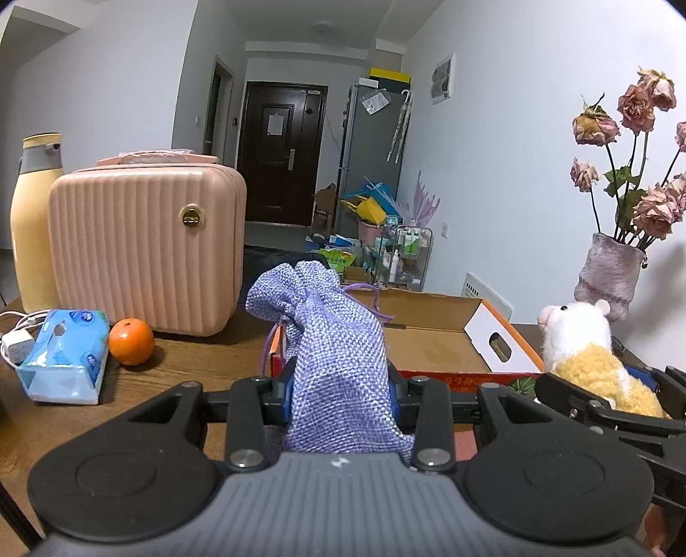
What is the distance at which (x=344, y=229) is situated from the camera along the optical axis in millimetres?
2980

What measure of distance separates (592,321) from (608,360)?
0.039 metres

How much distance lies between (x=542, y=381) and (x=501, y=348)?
0.994ft

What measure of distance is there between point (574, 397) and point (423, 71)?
2874mm

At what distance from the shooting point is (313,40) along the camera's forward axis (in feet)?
10.789

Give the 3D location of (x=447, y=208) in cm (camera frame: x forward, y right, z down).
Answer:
(179.4, 62.6, -46.2)

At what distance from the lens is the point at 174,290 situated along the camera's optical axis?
14.83 inches

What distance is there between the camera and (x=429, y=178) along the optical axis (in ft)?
6.925

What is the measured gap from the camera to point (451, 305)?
1.734 ft

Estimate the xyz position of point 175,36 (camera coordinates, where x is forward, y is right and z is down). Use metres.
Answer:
(1.733, -1.344, -2.027)

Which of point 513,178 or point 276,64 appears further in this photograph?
point 276,64

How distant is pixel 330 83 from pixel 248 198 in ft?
6.759

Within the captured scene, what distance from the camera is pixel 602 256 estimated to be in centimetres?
45.1

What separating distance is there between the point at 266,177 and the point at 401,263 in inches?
121.89

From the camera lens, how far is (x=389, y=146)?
2.732 meters

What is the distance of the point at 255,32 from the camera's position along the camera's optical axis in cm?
304.4

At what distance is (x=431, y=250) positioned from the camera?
6.516 ft

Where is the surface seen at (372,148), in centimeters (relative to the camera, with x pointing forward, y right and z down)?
(272.5, 28.3, -125.4)

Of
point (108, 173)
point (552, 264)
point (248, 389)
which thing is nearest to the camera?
point (248, 389)

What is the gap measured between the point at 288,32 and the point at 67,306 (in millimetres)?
4216

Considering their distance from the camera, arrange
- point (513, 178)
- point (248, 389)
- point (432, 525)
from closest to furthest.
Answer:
point (432, 525) < point (248, 389) < point (513, 178)

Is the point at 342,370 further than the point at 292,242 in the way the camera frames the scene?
No
